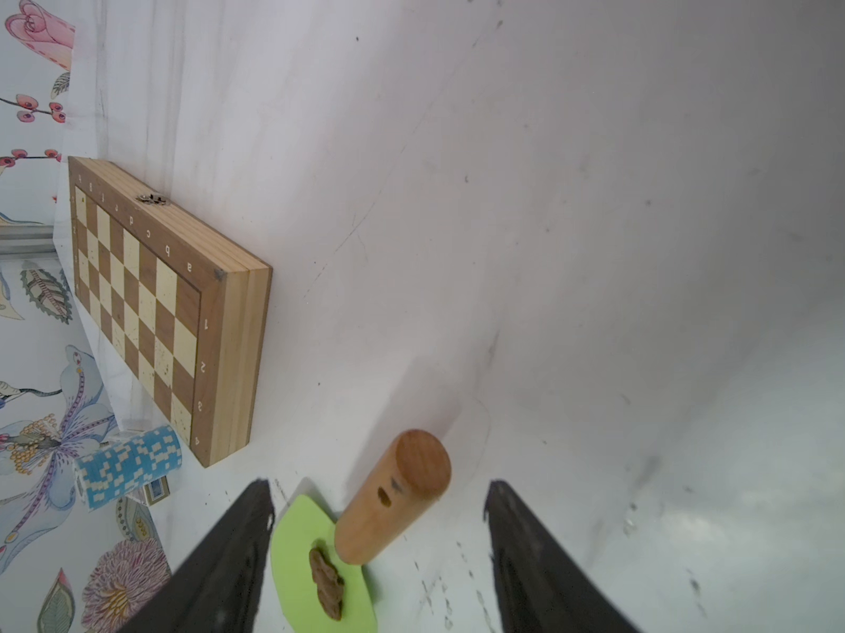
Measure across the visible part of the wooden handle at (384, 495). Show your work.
Real size ≈ 2.1 cm
Opposite edges: (365, 481), (416, 519)
Apparent size = √((416 − 365)² + (519 − 481)²) = 64 px
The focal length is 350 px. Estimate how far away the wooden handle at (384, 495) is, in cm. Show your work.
Distance = focal length × real size ÷ apparent size = 350 × 2.1 ÷ 64 = 11.5 cm
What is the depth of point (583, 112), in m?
0.098
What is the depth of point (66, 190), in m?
0.409
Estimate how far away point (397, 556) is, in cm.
16.7
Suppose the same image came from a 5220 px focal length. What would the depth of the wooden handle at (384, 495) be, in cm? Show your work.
Distance = focal length × real size ÷ apparent size = 5220 × 2.1 ÷ 64 = 171.3 cm
